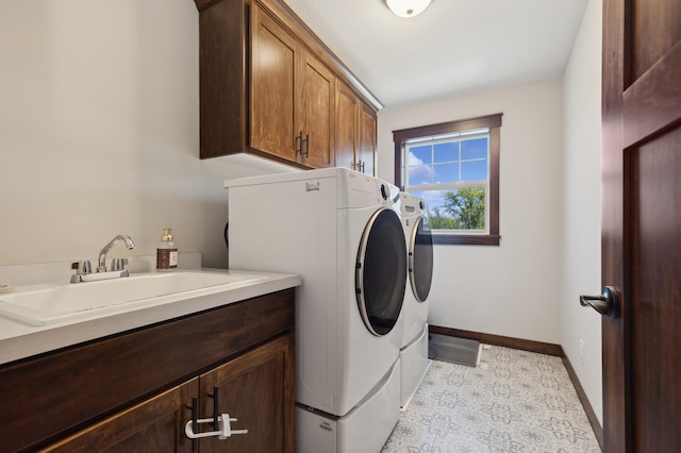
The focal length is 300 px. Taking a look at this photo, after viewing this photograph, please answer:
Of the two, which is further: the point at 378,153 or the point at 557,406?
the point at 378,153

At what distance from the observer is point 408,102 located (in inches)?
123

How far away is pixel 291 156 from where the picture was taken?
1759mm

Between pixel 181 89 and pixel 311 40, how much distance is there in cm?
87

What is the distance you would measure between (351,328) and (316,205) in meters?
0.48

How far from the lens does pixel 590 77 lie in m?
1.75

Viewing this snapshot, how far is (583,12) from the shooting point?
182cm

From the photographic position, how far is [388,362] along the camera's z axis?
1476 mm

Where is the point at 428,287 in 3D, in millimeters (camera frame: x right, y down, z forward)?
(623, 434, 2146)

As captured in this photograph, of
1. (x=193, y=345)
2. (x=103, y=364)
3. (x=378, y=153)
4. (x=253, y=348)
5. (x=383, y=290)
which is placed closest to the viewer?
(x=103, y=364)

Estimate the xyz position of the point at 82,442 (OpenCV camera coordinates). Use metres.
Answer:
(-0.48, 0.41, 0.57)

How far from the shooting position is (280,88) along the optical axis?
1662 millimetres

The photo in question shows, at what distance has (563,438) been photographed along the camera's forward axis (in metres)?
1.55

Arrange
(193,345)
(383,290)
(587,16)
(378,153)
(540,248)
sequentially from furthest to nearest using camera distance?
(378,153)
(540,248)
(587,16)
(383,290)
(193,345)

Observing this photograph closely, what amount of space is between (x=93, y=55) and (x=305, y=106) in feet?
3.37

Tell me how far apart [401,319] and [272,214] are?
3.17ft

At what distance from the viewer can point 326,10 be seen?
178cm

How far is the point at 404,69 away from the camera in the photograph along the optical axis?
2463 mm

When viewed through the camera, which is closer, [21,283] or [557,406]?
[21,283]

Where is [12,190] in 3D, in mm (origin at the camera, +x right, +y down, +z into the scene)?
(-1094, -119, 1008)

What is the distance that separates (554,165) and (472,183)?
0.67m

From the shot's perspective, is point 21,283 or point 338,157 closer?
point 21,283

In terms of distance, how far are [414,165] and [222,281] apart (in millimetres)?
2657
